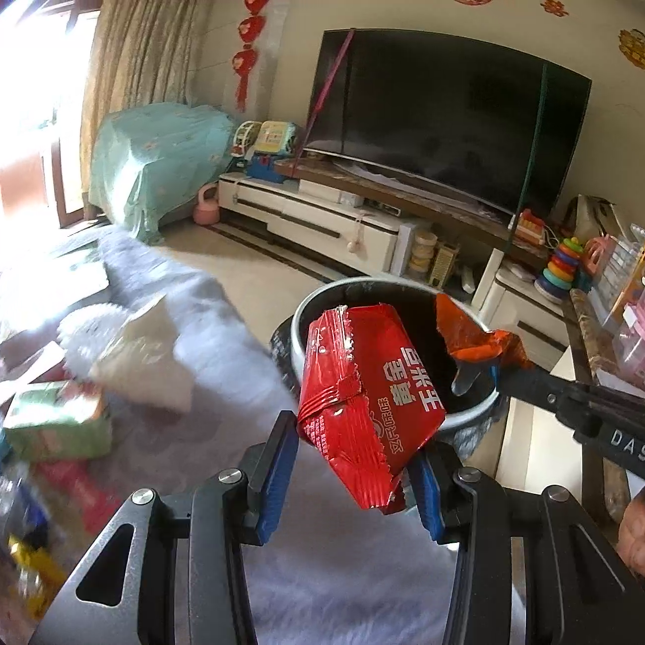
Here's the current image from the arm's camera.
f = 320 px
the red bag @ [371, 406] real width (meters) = 0.05
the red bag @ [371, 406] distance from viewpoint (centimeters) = 10
